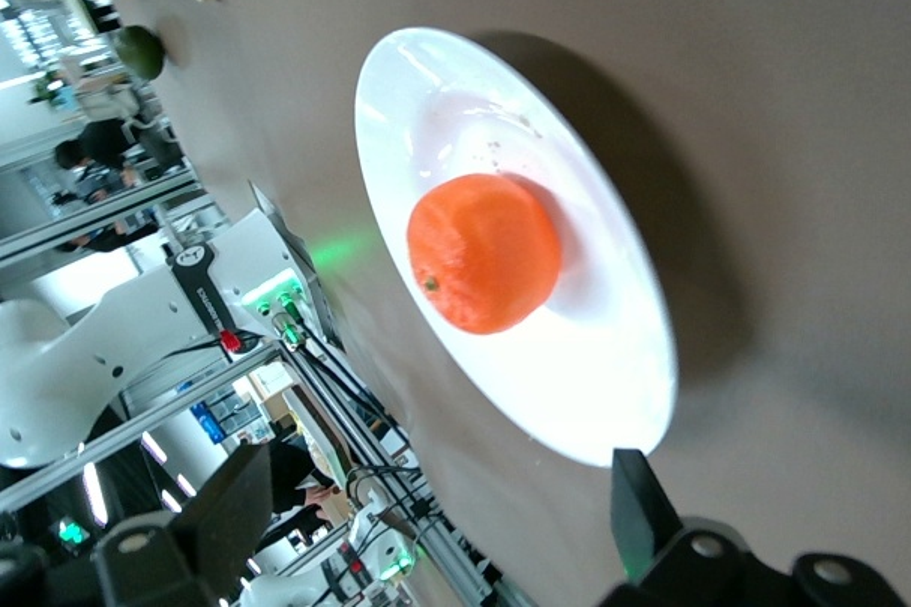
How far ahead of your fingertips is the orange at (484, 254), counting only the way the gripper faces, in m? The orange at (484, 254) is 0.081 m ahead.
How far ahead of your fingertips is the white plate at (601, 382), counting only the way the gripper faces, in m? The white plate at (601, 382) is 0.093 m ahead.
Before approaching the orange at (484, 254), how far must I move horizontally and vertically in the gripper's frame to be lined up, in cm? It's 1.2 cm right and 4.8 cm up in the gripper's frame.
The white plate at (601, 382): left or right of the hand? From what I can see, right.
